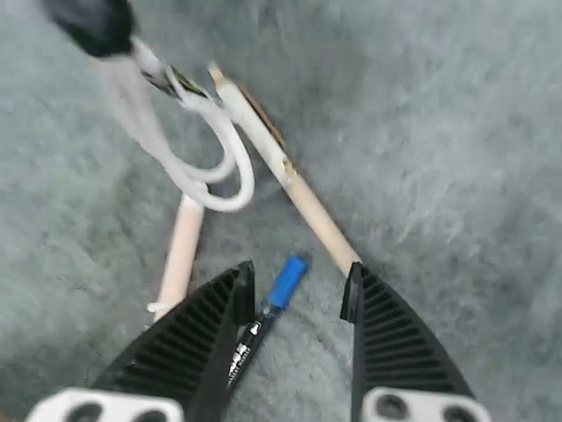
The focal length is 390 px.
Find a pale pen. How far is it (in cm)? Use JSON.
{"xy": [179, 251], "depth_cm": 20.1}
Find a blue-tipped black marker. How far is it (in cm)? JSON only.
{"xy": [286, 280], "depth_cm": 19.8}
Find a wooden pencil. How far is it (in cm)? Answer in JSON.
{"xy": [290, 176], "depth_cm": 20.2}
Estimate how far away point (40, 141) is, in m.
0.232
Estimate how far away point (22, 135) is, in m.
0.235
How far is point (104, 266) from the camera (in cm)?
21.1
